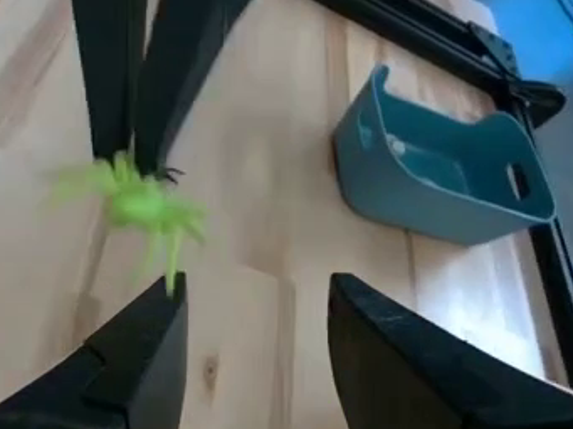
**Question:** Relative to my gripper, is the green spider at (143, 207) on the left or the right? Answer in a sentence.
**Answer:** Measured against the claw, the green spider at (143, 207) lies left.

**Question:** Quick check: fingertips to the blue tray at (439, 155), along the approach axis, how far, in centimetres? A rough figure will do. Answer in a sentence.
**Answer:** The remaining forward travel before the fingers are even with the blue tray at (439, 155) is 34 cm.

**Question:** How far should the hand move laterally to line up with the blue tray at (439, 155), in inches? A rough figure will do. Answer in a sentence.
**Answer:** To be in line with the blue tray at (439, 155), the fingertips should slide 7 in to the right.

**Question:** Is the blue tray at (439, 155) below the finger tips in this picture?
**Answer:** No.

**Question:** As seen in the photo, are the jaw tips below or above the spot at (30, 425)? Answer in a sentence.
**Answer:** In the photo, the jaw tips are above the spot at (30, 425).

